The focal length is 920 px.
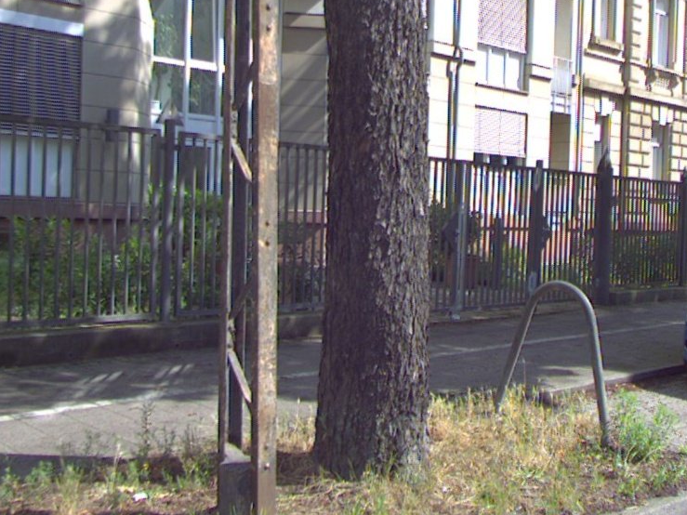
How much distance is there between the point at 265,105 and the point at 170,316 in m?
5.25

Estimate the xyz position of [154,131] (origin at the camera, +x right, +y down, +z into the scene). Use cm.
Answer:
(-327, -210, 1587)

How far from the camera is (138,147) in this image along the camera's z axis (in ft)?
49.8

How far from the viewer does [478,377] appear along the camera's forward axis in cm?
777

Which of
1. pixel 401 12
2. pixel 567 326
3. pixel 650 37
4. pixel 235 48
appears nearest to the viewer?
pixel 235 48

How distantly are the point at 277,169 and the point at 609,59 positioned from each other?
23024 millimetres

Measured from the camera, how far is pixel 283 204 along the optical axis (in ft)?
12.7

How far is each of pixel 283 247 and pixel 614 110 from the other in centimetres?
2314

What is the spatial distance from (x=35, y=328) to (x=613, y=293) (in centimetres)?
934

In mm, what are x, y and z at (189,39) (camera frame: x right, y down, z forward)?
(-2729, -3710, 16216)

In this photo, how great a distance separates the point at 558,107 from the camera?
23.4m

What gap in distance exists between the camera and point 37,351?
25.0ft

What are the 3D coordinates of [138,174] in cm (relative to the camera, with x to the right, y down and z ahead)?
(-341, -133, 1525)

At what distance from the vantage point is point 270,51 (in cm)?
379

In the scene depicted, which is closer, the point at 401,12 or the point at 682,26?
the point at 401,12

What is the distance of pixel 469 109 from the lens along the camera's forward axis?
2088 cm

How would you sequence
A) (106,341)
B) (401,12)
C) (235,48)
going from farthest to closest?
(106,341) > (401,12) > (235,48)

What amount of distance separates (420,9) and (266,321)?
1.80m

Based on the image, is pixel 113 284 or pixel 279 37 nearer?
pixel 279 37

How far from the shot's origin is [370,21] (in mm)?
4434

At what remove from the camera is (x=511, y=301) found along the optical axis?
12434 millimetres

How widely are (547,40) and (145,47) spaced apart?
1136cm
